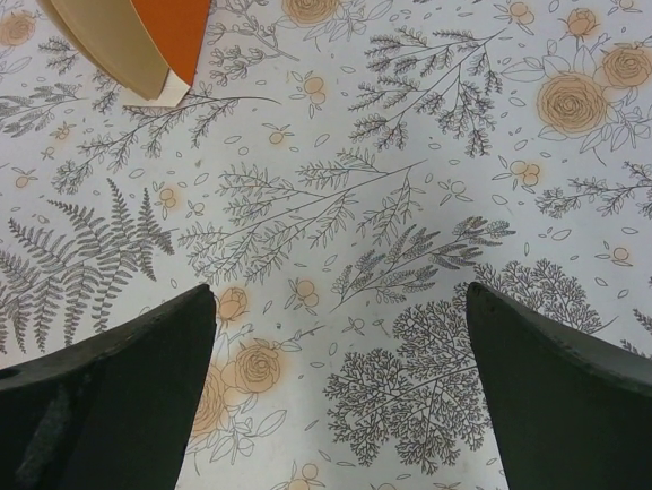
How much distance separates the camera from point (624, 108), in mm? Estimated at 249 mm.
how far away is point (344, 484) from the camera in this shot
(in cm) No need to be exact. Roughly 23 cm from the viewpoint.
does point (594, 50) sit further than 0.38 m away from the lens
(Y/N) N
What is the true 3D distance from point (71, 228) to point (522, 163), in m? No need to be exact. Looks like 0.28 m.
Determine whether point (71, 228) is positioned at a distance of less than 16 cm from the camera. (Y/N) N
